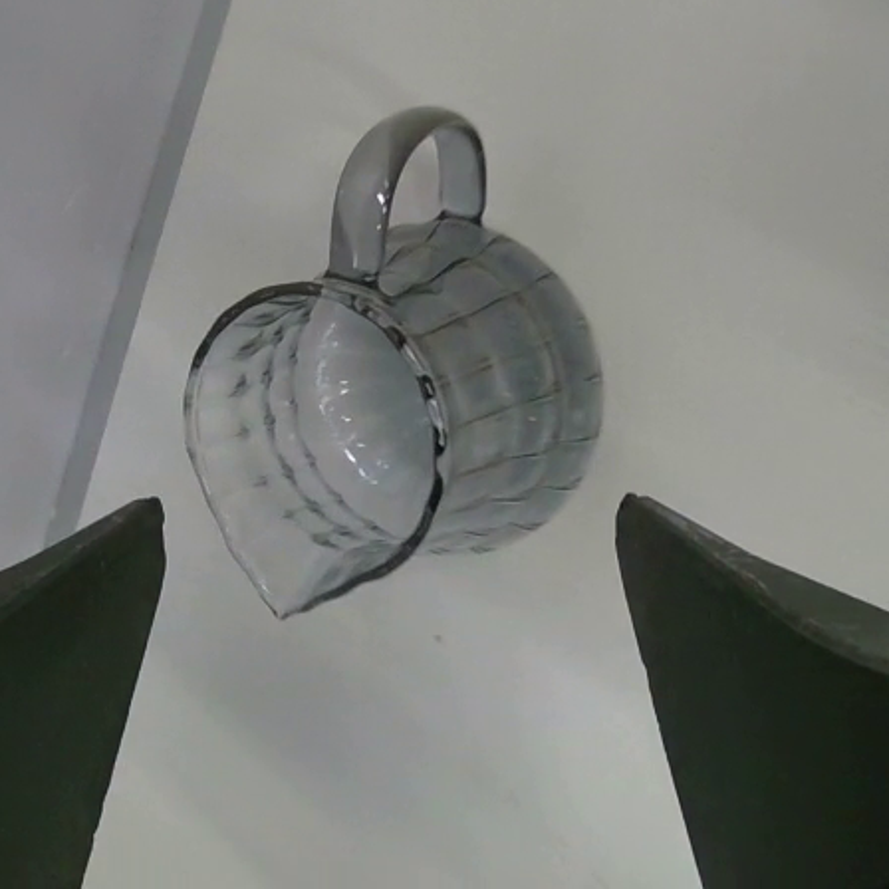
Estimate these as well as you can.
Prompt: What is the forward (approach-axis) distance from the jaw tips to the pitcher?
Response: 0.095 m more.

